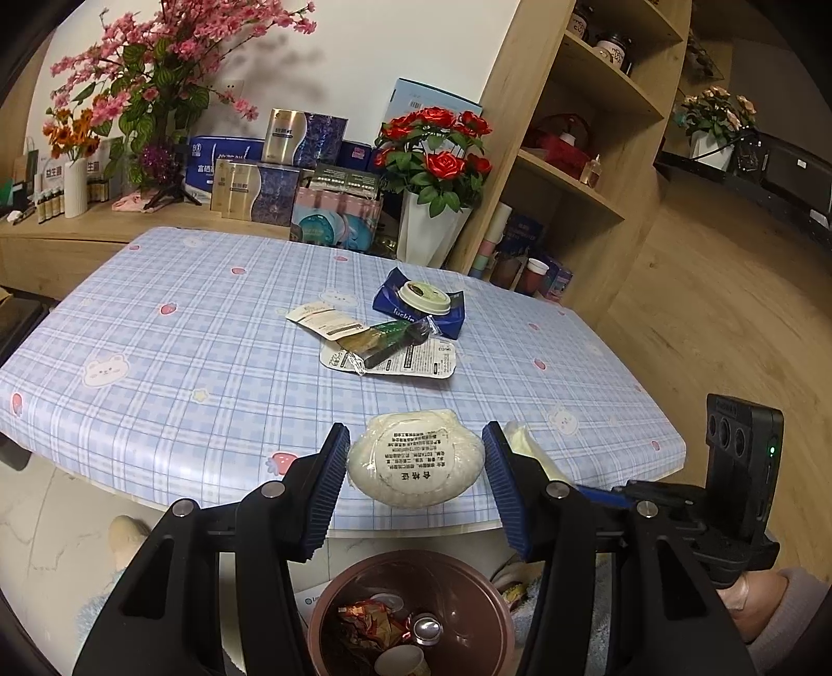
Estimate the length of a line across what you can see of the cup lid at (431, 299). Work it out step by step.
Real span ≈ 8.6 cm
Edge pixels: (401, 287), (450, 307)
Span in pixels = √((450 - 401)² + (307 - 287)²) = 53 px
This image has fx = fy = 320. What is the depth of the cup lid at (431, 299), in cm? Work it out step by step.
Distance from the camera = focal length · real span / span in pixels = 320 · 8.6 / 53 = 51.9 cm
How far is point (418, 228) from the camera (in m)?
0.736
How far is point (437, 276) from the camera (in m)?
0.740
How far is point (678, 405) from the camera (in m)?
0.625
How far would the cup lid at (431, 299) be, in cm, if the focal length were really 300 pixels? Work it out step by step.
Distance from the camera = focal length · real span / span in pixels = 300 · 8.6 / 53 = 48.7 cm
